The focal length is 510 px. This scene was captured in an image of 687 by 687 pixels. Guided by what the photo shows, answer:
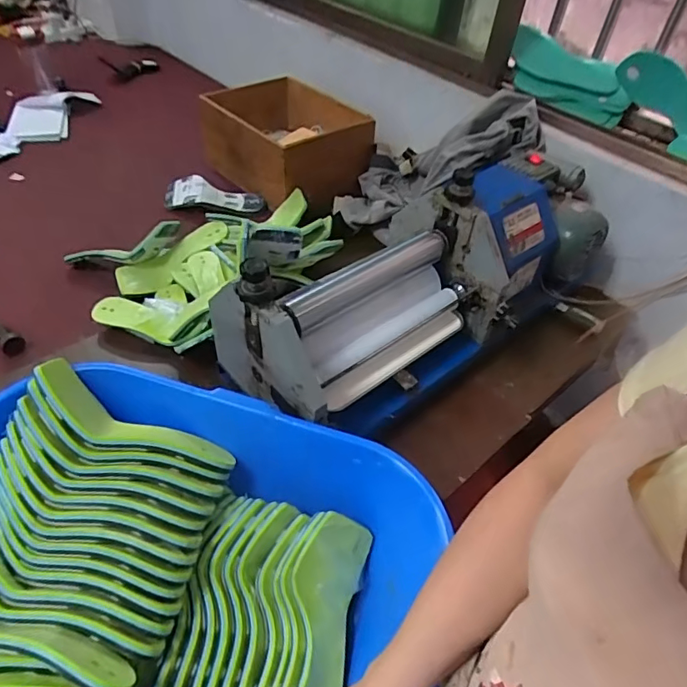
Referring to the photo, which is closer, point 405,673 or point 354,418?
point 405,673

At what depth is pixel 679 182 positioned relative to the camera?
34.50 inches

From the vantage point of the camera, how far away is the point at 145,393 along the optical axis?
23.10 inches

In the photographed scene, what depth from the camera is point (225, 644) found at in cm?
50.8

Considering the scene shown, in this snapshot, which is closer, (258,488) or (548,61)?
(258,488)

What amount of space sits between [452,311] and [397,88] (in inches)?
26.05

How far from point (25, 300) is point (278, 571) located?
2.408 ft

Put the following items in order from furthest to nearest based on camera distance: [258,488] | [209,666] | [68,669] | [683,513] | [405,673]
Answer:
[258,488] > [209,666] > [68,669] > [405,673] > [683,513]

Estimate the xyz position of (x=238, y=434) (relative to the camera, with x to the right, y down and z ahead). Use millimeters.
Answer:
(-119, 103, 570)

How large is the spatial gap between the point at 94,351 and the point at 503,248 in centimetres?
66.3

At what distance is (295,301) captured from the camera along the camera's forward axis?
62.3 centimetres

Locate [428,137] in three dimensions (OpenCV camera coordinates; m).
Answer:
(0.194, -0.472, 1.159)

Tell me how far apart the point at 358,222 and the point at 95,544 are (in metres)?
0.766

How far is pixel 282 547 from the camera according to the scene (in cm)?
54.7

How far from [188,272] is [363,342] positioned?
1.261ft

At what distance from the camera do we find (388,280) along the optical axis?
0.695m

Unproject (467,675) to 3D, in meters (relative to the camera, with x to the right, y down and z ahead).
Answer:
(0.090, 0.241, 0.367)

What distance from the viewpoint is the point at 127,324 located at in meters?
0.827

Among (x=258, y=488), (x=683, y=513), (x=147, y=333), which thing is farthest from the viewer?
(x=147, y=333)

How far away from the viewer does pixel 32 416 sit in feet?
1.658

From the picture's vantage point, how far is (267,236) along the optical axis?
74.4 cm

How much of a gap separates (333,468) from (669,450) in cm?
39.5

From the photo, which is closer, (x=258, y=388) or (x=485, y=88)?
(x=258, y=388)
